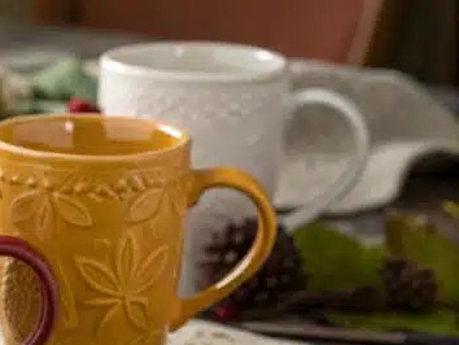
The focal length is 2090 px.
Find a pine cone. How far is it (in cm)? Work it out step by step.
Location: (269, 275)
Opposite edges: (208, 244), (304, 288)
Apparent size = √((304 − 208)² + (288 − 244)²) = 106 px
Actual size ≈ 4.8 cm
Distance from the camera = focal length × actual size / apparent size = 2090 × 4.8 / 106 = 94.6 cm
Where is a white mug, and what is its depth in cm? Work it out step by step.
Location: (223, 122)
Opposite edges: (119, 47), (335, 200)
Apparent size = √((335 − 119)² + (200 − 47)²) = 265 px
Actual size ≈ 12.3 cm
Distance from the camera = focal length × actual size / apparent size = 2090 × 12.3 / 265 = 97.0 cm
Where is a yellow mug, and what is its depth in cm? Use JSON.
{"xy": [103, 241], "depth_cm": 82.2}
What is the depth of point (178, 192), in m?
0.832
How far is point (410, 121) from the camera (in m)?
1.274
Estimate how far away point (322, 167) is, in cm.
120.4
